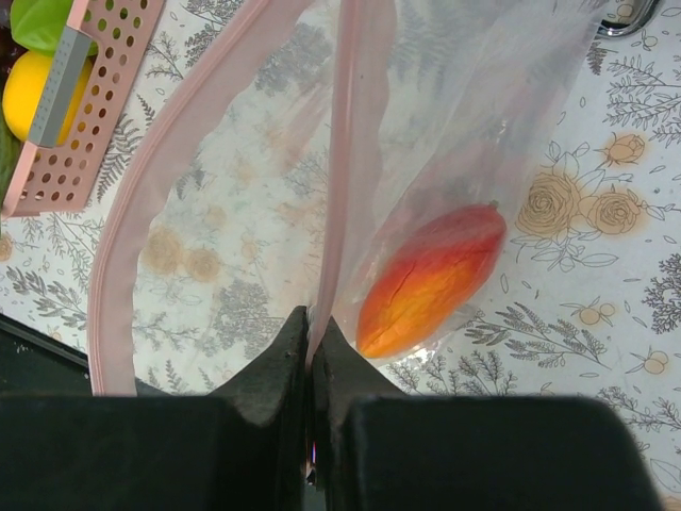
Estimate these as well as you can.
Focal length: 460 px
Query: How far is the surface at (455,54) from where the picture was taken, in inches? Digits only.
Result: 12.4
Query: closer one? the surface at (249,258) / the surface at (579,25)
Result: surface at (579,25)
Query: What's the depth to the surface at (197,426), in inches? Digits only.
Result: 1.3
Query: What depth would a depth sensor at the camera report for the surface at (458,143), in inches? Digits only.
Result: 12.5
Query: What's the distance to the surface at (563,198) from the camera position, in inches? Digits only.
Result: 12.0
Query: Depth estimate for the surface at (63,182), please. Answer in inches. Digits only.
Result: 13.6
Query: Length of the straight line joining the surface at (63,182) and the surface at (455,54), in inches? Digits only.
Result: 12.0
